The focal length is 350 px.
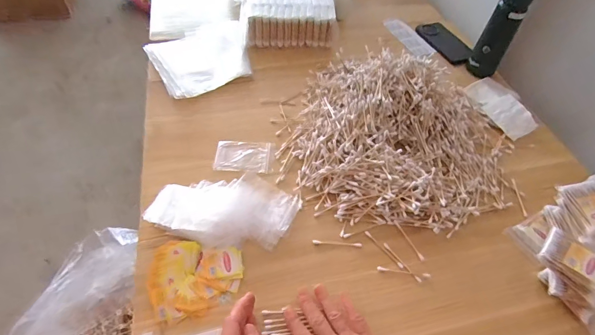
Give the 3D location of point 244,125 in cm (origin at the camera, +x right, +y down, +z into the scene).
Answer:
(-9.6, -7.7, 63.9)

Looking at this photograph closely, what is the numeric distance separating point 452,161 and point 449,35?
1.161 ft

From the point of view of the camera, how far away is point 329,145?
57.3 centimetres

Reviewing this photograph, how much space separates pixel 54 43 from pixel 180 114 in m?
1.382

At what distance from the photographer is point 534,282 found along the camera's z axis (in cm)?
47.1

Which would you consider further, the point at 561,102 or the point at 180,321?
the point at 561,102

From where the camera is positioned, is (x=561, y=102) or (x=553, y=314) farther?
(x=561, y=102)

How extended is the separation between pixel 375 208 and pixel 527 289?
224 mm

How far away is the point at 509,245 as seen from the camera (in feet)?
1.646

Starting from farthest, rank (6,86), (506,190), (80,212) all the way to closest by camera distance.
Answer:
(6,86) > (80,212) > (506,190)

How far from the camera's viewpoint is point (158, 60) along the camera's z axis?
0.701 m

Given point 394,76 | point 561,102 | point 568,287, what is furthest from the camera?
point 561,102

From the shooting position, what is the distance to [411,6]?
0.890 metres

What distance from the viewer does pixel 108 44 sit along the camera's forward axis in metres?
1.628

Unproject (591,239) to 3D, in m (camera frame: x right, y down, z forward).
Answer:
(0.373, 0.091, 0.443)

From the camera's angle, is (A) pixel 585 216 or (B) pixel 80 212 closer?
(A) pixel 585 216

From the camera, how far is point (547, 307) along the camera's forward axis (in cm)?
45.4

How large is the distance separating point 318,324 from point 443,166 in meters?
0.322

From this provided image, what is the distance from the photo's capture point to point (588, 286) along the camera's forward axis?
1.356 ft

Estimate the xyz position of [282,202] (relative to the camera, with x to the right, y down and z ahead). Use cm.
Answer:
(-2.3, 5.3, 53.2)

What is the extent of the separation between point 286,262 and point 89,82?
1.403m

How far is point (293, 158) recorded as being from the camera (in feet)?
1.916

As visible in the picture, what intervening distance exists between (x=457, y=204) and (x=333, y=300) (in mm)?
244
